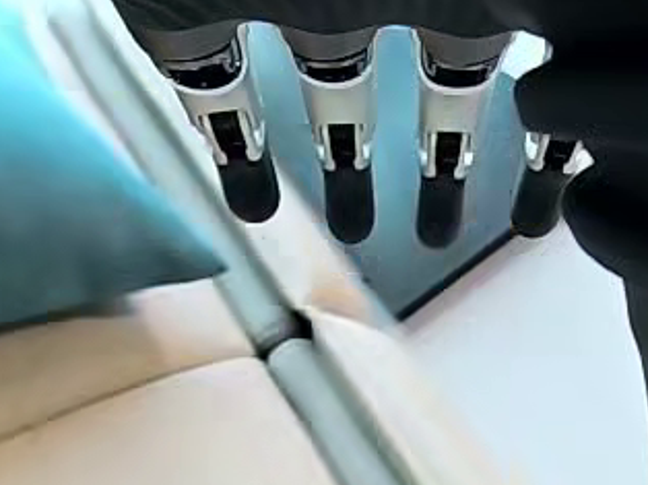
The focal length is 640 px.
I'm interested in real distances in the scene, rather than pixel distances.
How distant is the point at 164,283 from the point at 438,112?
0.451 meters

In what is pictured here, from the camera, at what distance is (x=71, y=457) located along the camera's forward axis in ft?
1.537

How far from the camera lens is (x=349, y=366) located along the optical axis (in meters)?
0.564

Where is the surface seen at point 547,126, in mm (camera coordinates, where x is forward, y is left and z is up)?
(67, -23, 12)

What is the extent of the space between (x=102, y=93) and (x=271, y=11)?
0.753 meters

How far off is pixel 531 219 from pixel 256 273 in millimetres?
464

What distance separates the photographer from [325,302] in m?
0.634

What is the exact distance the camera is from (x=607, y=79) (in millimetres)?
57

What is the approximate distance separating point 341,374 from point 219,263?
150mm

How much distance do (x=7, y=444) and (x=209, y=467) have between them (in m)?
0.141

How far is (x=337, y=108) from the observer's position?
162 mm

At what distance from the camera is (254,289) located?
0.638 metres

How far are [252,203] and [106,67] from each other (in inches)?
26.65

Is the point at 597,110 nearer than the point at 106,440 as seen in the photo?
Yes

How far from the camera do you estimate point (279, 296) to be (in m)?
0.632

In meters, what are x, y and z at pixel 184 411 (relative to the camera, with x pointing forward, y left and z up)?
(0.502, 0.109, -0.132)

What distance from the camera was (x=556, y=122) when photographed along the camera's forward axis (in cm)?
6.4

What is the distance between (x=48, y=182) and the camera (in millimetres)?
492

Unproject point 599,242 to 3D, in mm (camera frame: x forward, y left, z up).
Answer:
(64, -28, 0)
